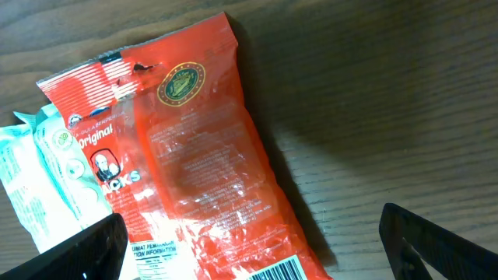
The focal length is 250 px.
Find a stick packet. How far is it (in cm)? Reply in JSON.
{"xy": [148, 101], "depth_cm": 13.1}
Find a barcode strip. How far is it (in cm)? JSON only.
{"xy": [289, 265], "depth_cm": 12.3}
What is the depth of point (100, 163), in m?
0.134
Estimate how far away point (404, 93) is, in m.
0.128
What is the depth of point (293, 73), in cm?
13.9
